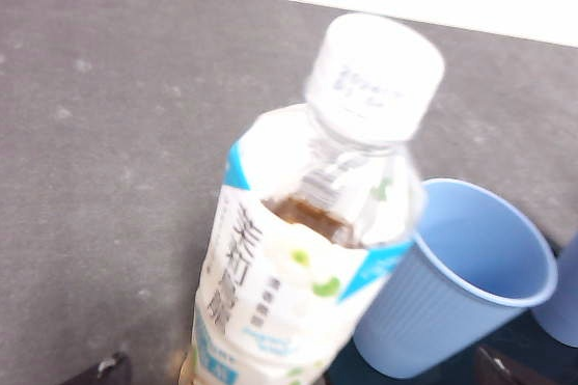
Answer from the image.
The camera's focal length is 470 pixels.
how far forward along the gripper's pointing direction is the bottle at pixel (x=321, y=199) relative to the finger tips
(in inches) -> Around 0.8 in to go.
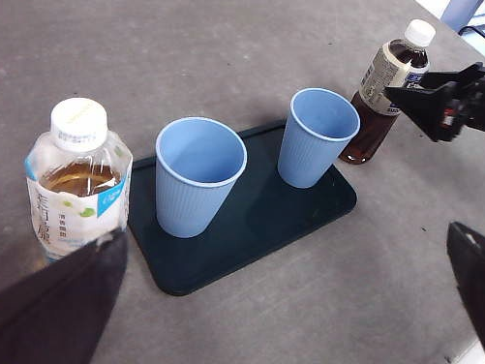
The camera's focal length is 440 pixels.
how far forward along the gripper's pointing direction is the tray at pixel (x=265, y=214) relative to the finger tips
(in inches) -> Around 13.5 in to go.
